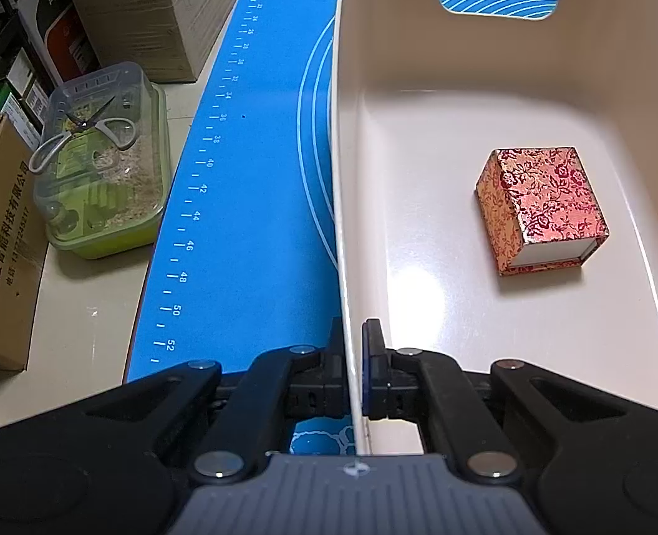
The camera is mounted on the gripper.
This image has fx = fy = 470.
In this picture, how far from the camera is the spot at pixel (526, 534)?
4.6 cm.

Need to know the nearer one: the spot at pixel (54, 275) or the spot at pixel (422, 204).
The spot at pixel (422, 204).

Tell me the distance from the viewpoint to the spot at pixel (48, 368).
69.8 cm.

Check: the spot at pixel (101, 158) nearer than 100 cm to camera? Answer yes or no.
Yes.

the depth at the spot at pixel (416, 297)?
24.3 cm.

